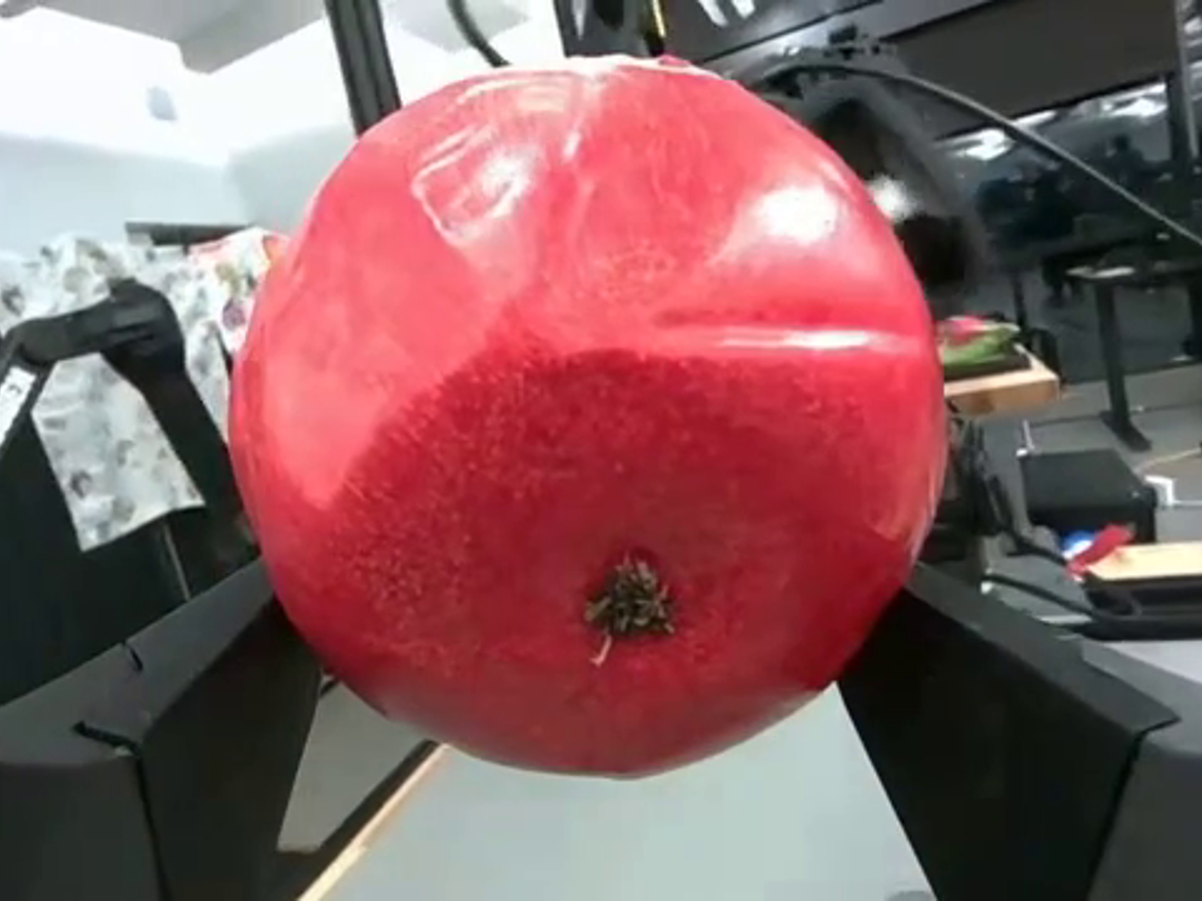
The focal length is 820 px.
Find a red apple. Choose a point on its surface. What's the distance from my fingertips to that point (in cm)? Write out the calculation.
Where the fingertips would meet: pixel (598, 585), depth ≈ 10.9 cm
Red apple: pixel (592, 411), depth ≈ 6.7 cm
Forward = object depth - fingertip depth = 6.7 - 10.9 = -4.2 cm
Right of the fingertips ≈ -0.5 cm
Down from the fingertips ≈ -2.1 cm
Total distance = √(forward² + right² + down²) = √((-4.2)² + (-0.5)² + (-2.1)²) = 4.7 cm
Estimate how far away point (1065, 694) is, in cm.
6.5
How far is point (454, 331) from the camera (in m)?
0.067
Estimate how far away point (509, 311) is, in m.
0.066
